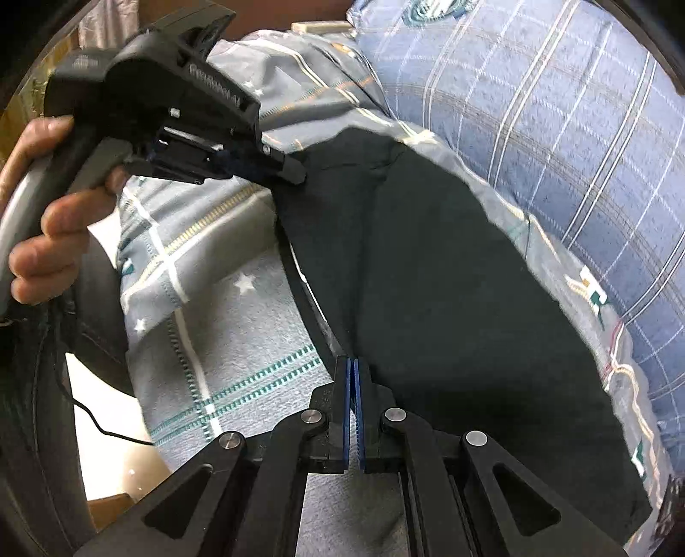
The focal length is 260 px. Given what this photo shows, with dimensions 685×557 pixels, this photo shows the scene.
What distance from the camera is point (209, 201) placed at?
23.6cm

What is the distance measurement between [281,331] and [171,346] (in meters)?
0.093

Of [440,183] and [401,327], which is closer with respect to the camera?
[401,327]

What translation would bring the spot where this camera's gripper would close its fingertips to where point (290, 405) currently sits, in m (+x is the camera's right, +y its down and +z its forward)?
(-0.037, 0.032, 0.020)

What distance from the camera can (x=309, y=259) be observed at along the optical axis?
0.563 ft

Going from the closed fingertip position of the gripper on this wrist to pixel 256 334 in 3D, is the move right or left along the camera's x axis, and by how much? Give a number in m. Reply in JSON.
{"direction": "left", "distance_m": 0.064}

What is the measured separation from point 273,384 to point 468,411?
11.8cm

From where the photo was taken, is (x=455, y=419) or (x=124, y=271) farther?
(x=124, y=271)

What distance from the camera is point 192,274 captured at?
198 millimetres

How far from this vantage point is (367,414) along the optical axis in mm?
80

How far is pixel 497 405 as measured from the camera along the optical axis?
0.121 meters

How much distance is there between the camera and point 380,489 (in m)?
0.123

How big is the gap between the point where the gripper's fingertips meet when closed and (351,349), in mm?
19

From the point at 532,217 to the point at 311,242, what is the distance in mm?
304

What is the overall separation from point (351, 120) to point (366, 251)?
0.336 metres

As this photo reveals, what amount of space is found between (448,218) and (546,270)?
158 mm

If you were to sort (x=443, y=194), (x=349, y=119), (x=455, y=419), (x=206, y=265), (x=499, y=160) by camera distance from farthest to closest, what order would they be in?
(x=349, y=119) > (x=499, y=160) > (x=206, y=265) > (x=443, y=194) > (x=455, y=419)

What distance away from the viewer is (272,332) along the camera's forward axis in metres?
0.171

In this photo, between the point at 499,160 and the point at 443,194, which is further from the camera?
the point at 499,160

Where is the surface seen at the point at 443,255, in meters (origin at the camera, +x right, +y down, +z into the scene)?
(0.061, -0.025, 0.160)

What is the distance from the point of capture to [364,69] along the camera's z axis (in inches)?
15.41

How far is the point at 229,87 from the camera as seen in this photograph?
84 millimetres

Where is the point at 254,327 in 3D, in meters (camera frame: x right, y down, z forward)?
(-0.064, 0.023, 0.173)

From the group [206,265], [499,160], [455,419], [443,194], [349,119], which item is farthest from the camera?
[349,119]

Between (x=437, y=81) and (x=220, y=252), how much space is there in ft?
1.429

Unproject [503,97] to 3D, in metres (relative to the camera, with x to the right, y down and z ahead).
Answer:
(0.230, -0.291, 0.257)

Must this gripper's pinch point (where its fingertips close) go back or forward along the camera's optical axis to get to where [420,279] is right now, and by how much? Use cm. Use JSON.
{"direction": "forward", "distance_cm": 2.7}
